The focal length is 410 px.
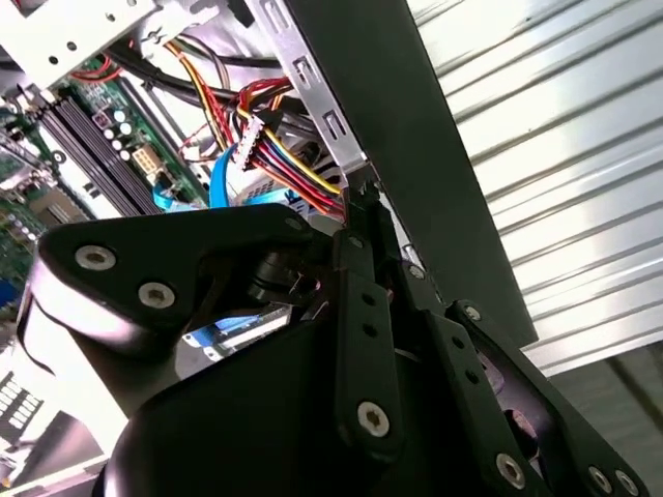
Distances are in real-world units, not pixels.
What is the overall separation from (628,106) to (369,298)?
0.345 m

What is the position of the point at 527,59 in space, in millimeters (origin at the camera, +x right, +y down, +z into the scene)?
(148, -141, 305)

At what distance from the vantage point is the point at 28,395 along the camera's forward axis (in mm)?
386

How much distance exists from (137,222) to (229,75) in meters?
0.258

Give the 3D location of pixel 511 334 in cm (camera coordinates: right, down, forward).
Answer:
(9.5, 4.6, 21.4)

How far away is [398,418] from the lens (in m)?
0.067

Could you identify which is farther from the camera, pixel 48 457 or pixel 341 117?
pixel 48 457

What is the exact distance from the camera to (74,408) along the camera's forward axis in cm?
7.3

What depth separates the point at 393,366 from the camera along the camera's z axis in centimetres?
7.8

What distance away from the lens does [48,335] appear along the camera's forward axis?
0.071m

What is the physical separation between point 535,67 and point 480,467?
0.326 metres

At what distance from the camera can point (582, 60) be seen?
30.5 cm

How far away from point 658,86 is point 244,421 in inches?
15.61

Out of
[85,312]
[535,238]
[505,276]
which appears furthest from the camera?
[535,238]

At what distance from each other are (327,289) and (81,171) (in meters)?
0.318

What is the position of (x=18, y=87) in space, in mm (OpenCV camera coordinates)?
(-236, -121, 307)

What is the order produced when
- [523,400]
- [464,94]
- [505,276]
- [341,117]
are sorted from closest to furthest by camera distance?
[523,400] → [341,117] → [505,276] → [464,94]

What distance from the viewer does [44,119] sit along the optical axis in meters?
0.306

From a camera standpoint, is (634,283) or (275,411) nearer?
(275,411)

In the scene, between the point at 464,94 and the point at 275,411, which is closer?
the point at 275,411

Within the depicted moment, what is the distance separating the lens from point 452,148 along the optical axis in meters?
0.163

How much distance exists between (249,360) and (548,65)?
1.097 ft

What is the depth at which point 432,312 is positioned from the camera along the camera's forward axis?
112 millimetres
